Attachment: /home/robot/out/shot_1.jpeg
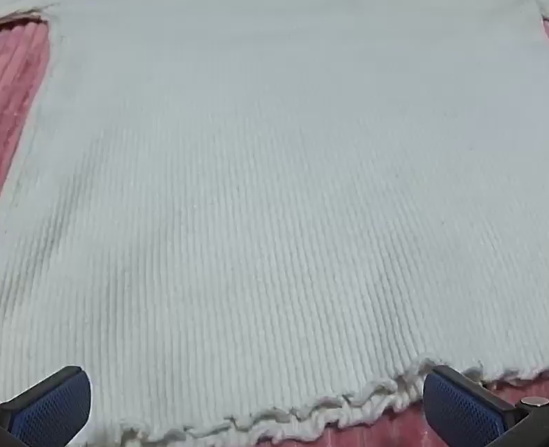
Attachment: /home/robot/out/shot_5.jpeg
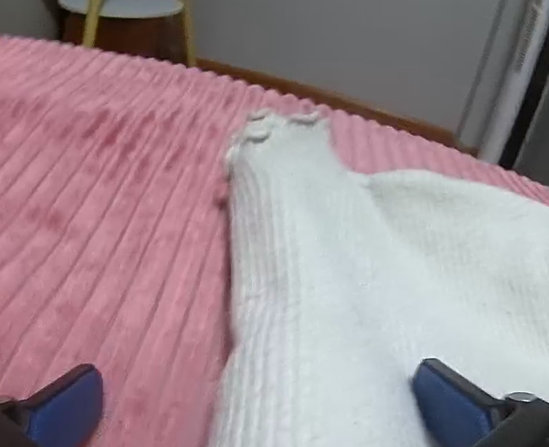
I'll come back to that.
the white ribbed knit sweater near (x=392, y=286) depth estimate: 161 mm
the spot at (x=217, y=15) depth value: 1631 mm
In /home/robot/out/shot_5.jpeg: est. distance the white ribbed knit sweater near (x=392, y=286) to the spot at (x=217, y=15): 1648 mm
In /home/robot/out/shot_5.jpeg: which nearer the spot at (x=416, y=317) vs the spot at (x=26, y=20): The spot at (x=416, y=317)
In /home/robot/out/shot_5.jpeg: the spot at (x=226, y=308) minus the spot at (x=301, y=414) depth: 81 mm
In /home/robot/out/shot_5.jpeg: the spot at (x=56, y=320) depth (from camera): 168 mm
